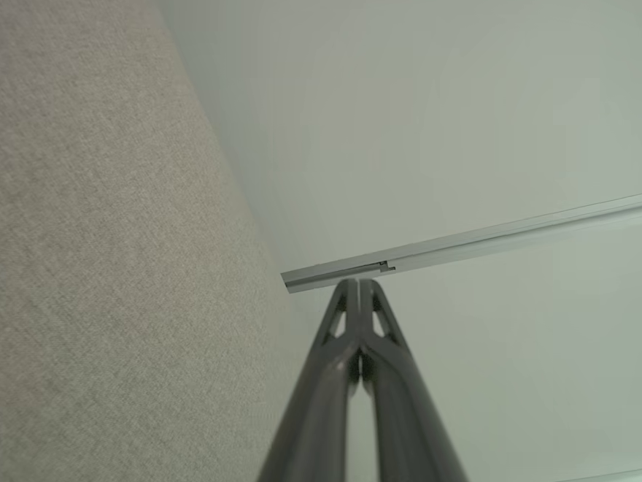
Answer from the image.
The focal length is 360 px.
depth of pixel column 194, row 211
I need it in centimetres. 29
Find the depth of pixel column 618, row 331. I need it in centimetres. 79
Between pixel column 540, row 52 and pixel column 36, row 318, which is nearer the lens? pixel column 36, row 318
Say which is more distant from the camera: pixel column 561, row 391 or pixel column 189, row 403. pixel column 561, row 391
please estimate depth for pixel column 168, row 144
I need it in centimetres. 28
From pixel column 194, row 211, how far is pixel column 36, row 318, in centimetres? 14
